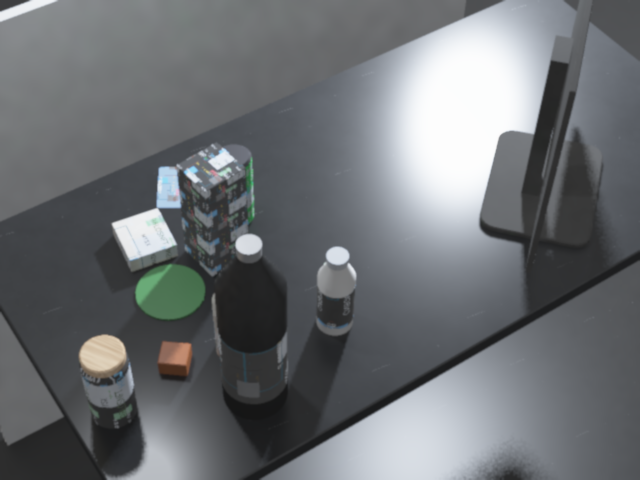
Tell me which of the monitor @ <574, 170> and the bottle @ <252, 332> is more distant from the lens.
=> monitor
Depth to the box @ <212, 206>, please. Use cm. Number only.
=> 159
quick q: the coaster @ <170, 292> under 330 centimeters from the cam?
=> Yes.
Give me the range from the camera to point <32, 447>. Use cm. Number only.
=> 252
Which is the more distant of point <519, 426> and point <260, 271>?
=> point <519, 426>
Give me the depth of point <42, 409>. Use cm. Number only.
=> 251
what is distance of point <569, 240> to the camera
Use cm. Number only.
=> 174
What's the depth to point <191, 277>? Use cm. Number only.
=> 169
